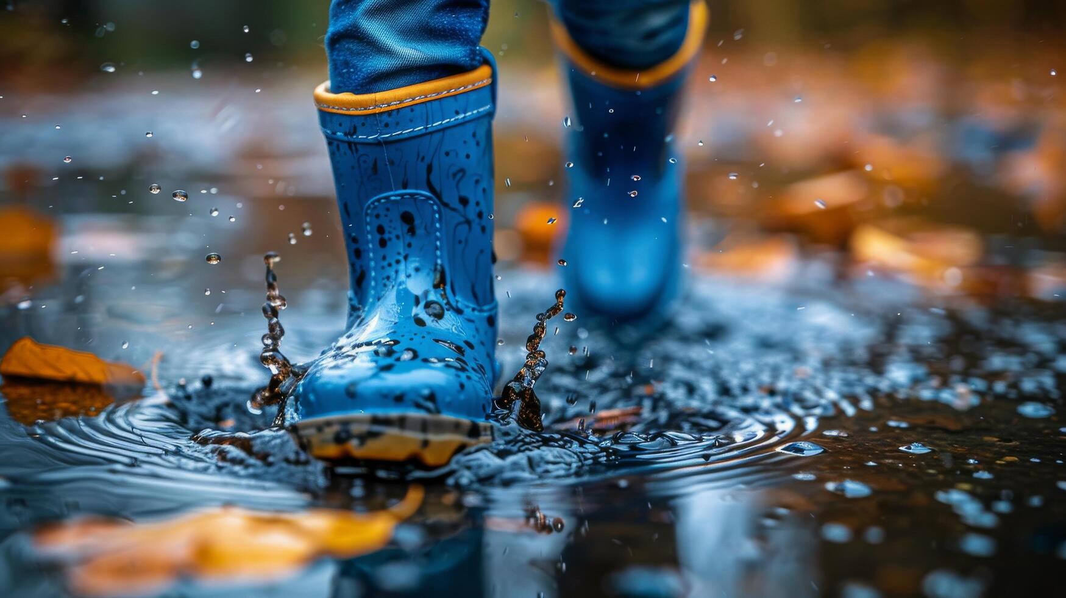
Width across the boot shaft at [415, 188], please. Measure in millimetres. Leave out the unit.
95
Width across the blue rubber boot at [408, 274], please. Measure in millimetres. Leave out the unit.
65
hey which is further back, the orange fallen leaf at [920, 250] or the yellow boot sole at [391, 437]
orange fallen leaf
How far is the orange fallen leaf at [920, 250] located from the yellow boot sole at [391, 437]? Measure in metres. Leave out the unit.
0.634
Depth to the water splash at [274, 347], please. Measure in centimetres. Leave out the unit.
69.7
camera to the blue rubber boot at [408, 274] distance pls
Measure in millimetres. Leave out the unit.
672
